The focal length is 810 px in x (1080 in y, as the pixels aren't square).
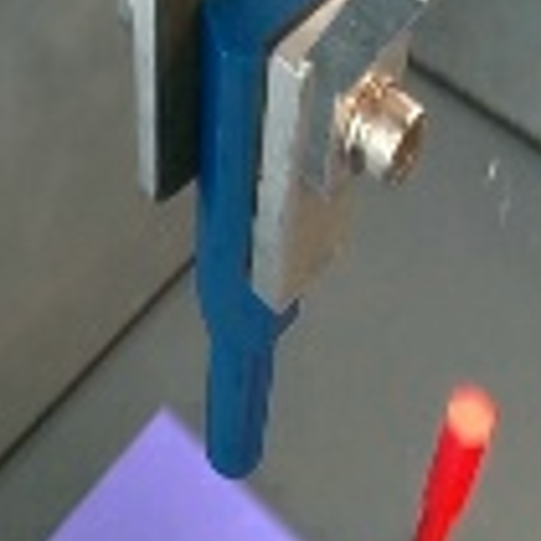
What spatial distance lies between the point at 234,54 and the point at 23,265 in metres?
0.37

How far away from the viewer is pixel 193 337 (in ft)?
1.73

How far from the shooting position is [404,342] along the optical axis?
0.54m

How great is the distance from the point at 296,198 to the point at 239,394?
2.29 inches

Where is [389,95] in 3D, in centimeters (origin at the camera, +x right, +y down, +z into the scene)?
(1.8, -2.0, 12.9)

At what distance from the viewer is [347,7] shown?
0.384ft

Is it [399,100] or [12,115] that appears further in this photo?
[12,115]

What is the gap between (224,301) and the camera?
0.17 m

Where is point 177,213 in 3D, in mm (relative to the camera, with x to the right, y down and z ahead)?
(-63, -28, 547)

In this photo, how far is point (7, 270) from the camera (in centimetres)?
46.8

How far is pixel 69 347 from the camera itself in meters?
0.49

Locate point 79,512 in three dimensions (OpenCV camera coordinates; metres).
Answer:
(-0.095, 0.091, 0.392)

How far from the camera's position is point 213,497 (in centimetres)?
40.3

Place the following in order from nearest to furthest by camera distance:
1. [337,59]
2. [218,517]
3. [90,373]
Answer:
[337,59] → [218,517] → [90,373]

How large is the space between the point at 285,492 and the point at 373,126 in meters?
0.36

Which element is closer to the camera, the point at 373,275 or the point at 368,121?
the point at 368,121

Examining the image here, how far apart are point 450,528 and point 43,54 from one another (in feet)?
1.05

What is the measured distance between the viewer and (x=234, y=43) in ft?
0.45

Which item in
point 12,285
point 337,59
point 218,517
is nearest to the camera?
point 337,59

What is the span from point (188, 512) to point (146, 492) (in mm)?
23

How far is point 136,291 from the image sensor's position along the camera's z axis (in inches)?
20.56

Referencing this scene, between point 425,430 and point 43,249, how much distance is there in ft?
0.81
